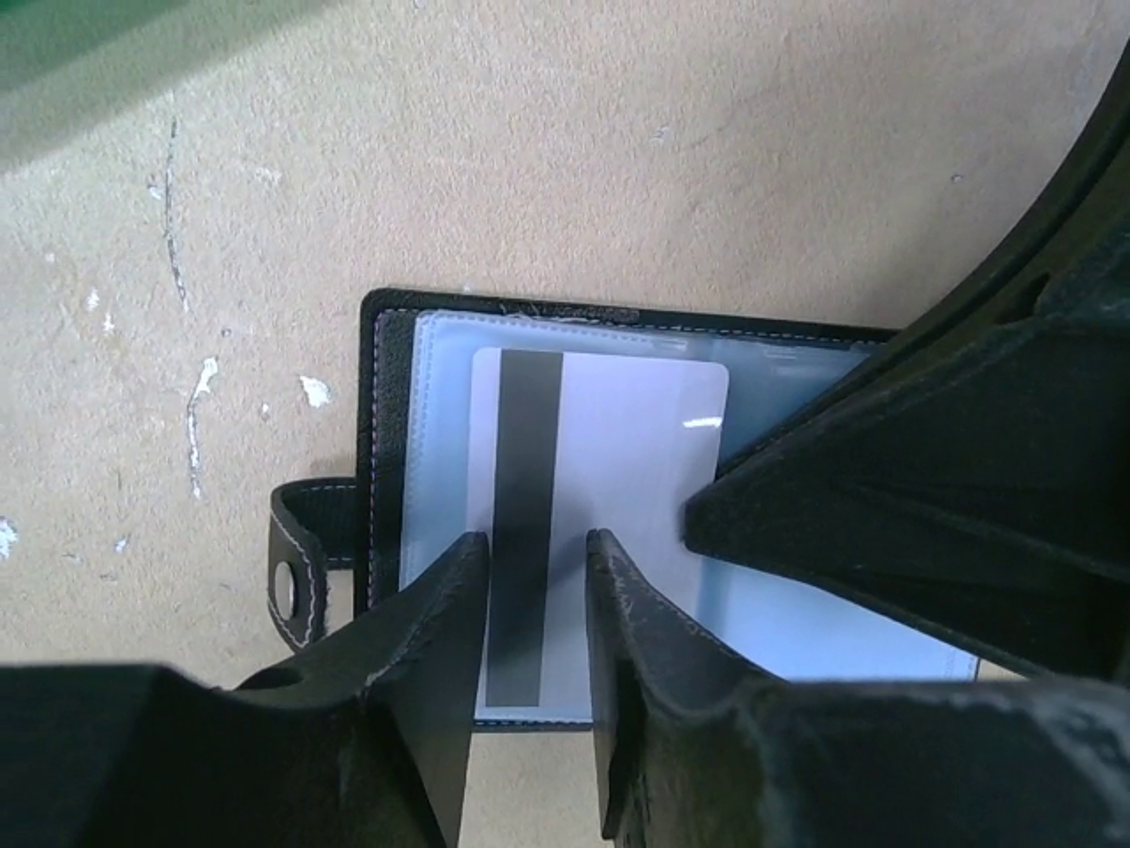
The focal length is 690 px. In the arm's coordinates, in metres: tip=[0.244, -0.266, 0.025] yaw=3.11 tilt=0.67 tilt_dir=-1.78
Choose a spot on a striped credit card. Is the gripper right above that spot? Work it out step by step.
Striped credit card: at (587, 440)
Spot straight below the gripper: (532, 535)
Offset right in the image ≈ 0.012 m
Offset up in the image ≈ 0.021 m
Image right, in the arm's axes = (cos(yaw), sin(yaw)) = (cos(3.11), sin(3.11)) = (-1.000, 0.032)
Image up, in the arm's axes = (-sin(yaw), cos(yaw)) = (-0.032, -1.000)
Move = offset right · image right + offset up · image up = 0.012 · (-1.000, 0.032) + 0.021 · (-0.032, -1.000) = (-0.013, -0.021) m
New position = tip + move = (0.244, -0.266) + (-0.013, -0.021) = (0.231, -0.287) m
Distance to move = √((-0.013)² + (-0.021)²) = 0.025 m
Lined up (within 0.02 m)? 0.025 ≥ 0.02, so no
